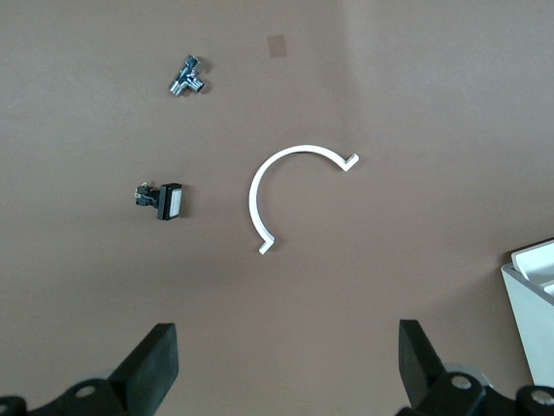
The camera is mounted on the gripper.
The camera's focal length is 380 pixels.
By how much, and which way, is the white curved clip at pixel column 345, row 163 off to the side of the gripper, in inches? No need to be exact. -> 2 inches right
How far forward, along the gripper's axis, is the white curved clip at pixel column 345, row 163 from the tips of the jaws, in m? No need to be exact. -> ~0.39 meters
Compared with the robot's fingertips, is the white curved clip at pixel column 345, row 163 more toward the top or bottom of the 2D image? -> top
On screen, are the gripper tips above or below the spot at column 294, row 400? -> above
